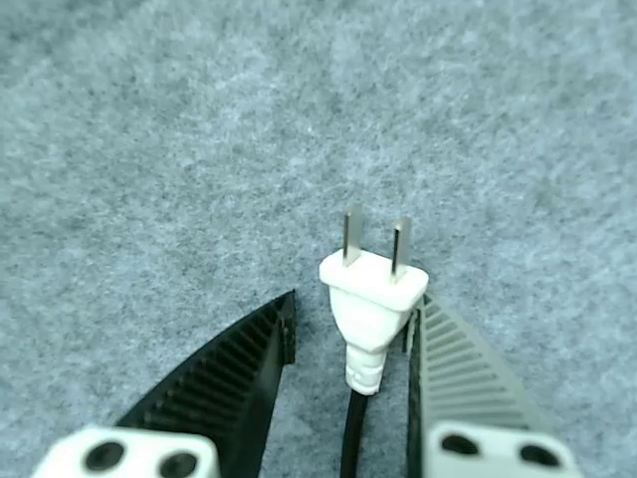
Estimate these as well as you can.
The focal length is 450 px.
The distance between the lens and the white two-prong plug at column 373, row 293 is 10.2 centimetres.
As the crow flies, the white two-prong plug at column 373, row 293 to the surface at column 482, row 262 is 3.0 centimetres.
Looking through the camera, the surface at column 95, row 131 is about 10.1 centimetres away.
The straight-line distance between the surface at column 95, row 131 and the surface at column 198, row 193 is 2.6 centimetres.
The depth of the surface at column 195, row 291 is 11.7 centimetres.
